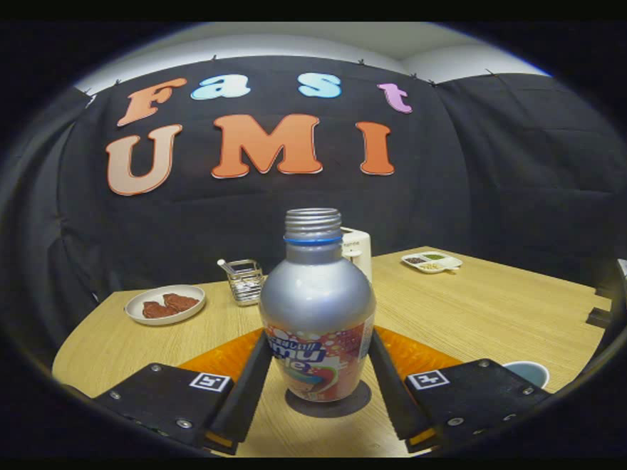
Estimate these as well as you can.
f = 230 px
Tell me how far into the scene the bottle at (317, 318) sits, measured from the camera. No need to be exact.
About 96 mm.
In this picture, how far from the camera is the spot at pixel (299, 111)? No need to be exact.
Looks like 585 mm.
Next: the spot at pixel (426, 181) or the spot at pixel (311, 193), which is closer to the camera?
That's the spot at pixel (311, 193).
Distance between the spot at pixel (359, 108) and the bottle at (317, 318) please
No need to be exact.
744 mm or so.
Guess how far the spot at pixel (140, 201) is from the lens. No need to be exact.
516 mm from the camera.
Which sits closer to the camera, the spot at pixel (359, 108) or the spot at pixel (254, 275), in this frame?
The spot at pixel (254, 275) is closer.
